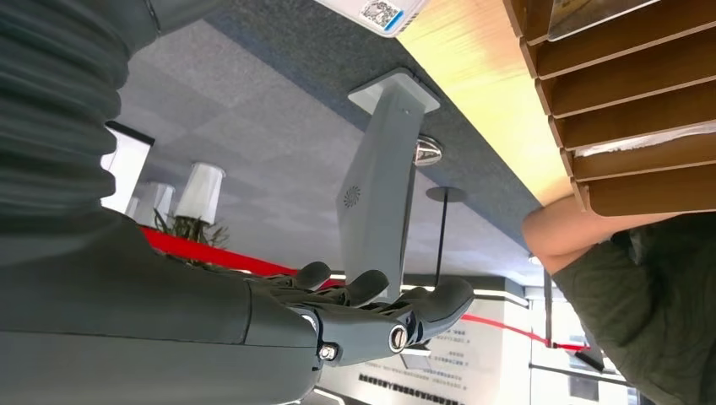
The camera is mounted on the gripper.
Prompt: What's the 3D distance point (646,304) to point (529,369)? Answer in a sentence.
Response: Taking depth into account, point (646,304) and point (529,369) are 19.0 ft apart.

Prompt: Estimate the camera's range to point (489,165). Answer in a sentence.
Response: Relative to the camera, point (489,165) sits at a depth of 7.0 ft.

Prompt: From the camera's point of view, is point (201,42) or point (219,142) farther away? Answer in a sentence.
Response: Ranking point (219,142) and point (201,42) by depth, the farther comes out as point (219,142).

Prompt: Depth check: which is nearer the camera, point (457,120) or point (646,304)? Answer in a sentence.
Response: Comparing point (457,120) with point (646,304), the nearer to the camera is point (646,304).

